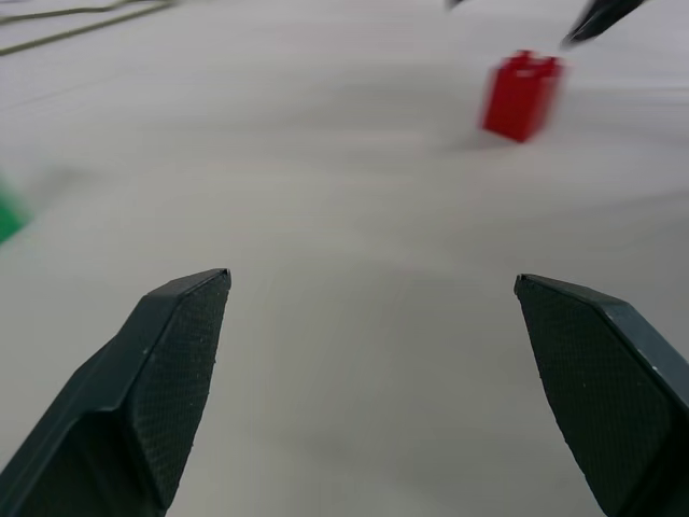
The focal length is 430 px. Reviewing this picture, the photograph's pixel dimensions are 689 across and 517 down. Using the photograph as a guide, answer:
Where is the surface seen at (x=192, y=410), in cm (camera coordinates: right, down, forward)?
(-2.7, 2.7, 7.5)

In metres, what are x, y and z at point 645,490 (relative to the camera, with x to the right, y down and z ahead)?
(0.044, 0.034, 0.061)

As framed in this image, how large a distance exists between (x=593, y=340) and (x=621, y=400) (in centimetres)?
1.1

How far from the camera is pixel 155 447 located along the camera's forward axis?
0.205ft

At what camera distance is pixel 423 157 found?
0.758 ft

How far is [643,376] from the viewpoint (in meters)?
0.062

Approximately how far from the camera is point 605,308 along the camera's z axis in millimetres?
73

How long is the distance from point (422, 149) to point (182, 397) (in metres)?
0.200

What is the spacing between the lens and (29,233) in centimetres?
19.7

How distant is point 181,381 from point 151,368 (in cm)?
1.0

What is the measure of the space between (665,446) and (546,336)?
1.26 inches

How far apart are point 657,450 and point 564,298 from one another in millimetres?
31

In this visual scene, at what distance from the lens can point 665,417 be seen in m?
0.058

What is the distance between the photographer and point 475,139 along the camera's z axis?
24.2 centimetres

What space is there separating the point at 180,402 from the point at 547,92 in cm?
25.2

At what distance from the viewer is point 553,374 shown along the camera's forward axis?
0.084 metres

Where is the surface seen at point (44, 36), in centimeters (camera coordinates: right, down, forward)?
(-30.0, -22.4, 41.8)

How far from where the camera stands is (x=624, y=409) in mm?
64
